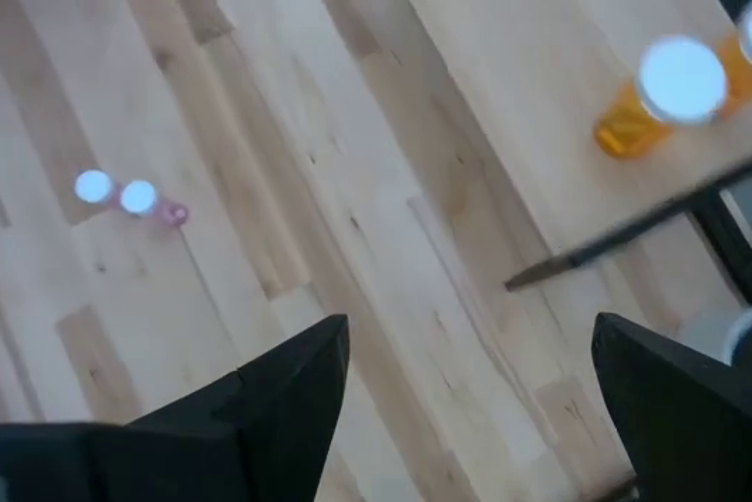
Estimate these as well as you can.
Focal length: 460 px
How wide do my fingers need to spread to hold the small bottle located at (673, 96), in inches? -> About 1.5 inches across.
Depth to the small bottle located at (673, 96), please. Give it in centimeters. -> It's roughly 23.0 centimeters from the lens.
